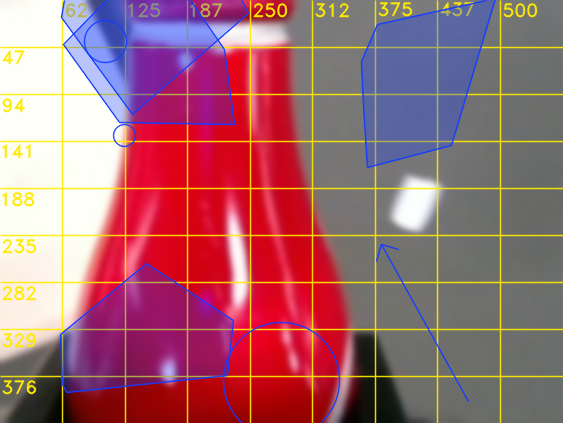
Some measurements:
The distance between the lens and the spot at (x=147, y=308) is 11.6 centimetres.
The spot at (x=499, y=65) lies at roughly 38.9 centimetres from the camera.
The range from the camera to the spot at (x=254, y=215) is 11.5 centimetres.
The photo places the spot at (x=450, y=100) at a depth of 39.4 centimetres.
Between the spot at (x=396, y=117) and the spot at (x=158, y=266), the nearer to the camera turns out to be the spot at (x=158, y=266).
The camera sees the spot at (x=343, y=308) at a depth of 13.2 centimetres.
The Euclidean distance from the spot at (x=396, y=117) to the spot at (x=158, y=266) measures 29.6 centimetres.
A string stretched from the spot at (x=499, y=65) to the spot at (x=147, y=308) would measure 31.7 centimetres.
